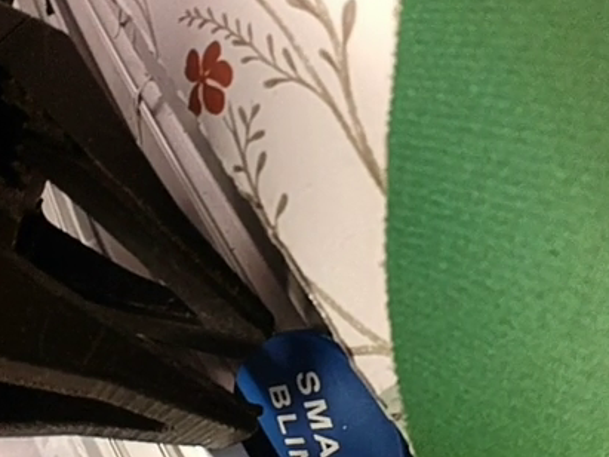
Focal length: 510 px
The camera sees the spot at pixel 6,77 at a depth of 0.070 meters.
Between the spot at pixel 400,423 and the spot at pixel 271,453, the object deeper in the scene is the spot at pixel 271,453.
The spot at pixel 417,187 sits 0.062 meters from the camera.
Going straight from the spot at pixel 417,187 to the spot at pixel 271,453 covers 0.069 meters.
